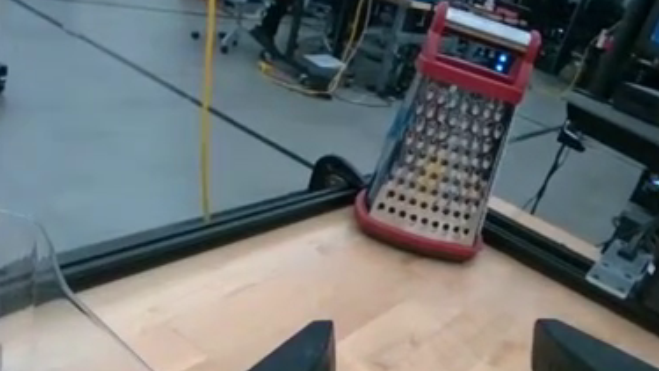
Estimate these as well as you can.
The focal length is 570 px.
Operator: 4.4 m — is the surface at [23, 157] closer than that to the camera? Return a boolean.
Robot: true
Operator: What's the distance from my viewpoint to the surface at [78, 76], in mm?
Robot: 3609 mm
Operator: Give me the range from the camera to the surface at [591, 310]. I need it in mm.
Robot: 616 mm
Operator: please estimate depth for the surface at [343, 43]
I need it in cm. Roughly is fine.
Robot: 493 cm
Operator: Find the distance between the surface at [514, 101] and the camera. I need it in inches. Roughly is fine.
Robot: 23 in
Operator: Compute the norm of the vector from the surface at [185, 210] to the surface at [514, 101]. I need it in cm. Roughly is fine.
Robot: 200 cm
